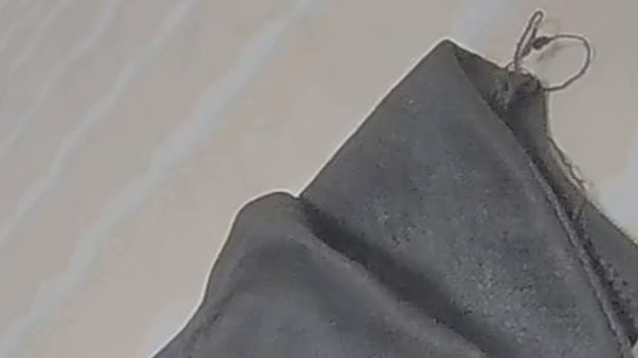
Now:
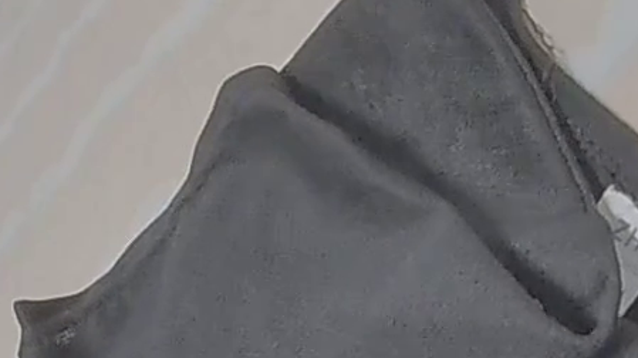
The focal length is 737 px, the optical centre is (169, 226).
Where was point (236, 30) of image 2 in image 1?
[249, 144]
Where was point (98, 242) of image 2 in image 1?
out of view
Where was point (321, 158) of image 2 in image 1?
[345, 296]
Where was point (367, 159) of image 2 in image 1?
[393, 300]
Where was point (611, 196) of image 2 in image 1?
out of view
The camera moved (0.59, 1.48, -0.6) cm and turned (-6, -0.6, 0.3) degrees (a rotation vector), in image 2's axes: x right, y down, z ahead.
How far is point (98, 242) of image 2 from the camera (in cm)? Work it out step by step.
Match in image 1: out of view, so can't triangulate
Depth by eye ≈ 27.5 cm
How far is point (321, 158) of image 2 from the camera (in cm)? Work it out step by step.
Match in image 1: (345, 296)
Lens distortion: small
With the camera's turn undone = (345, 296) rotated by (6, 0.6, -0.3) degrees = (353, 218)
Parallax in y = 218 - 158 = 60 px
Pixels from centre = 218 - 226 = -8 px
Depth = (focal length × move down - pixels from centre × move ahead) / parallax = (737 × 1.48 - (-8) × (-0.6)) / 60 = (1090.76 - 4.8) / 60 = 1085.96 / 60 = 18.1 cm
